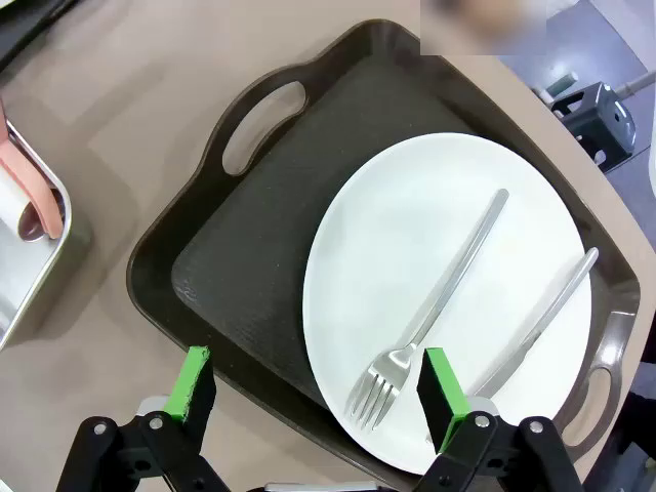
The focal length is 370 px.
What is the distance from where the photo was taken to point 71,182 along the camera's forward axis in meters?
0.22

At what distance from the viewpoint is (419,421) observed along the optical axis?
0.773 feet

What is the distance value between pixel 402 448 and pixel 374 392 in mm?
45

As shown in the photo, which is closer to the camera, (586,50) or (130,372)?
(130,372)

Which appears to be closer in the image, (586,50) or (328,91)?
(328,91)

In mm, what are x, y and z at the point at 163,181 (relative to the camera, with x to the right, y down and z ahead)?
(-115, -49, 237)

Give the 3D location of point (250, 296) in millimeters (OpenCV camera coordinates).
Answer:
(-51, 28, 237)

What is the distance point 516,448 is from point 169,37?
33.8cm

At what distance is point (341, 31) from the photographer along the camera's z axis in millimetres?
281

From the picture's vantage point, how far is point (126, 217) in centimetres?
22.9

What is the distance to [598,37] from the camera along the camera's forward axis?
162.5 cm

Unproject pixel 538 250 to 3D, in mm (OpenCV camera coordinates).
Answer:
(176, -2, 278)

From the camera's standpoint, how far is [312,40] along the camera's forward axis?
0.27 meters

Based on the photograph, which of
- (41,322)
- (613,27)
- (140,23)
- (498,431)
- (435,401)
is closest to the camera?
(498,431)

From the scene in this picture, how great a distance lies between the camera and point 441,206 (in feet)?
0.85

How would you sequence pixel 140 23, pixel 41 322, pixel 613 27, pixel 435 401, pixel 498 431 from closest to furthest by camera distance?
pixel 498 431
pixel 435 401
pixel 41 322
pixel 140 23
pixel 613 27

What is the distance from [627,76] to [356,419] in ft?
8.84

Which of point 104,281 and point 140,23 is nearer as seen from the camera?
point 104,281

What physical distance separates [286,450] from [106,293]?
16.4 cm

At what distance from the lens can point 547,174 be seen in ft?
0.94

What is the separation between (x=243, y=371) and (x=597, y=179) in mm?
393

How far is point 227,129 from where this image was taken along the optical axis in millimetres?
219

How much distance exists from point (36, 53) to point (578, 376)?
23.25 inches
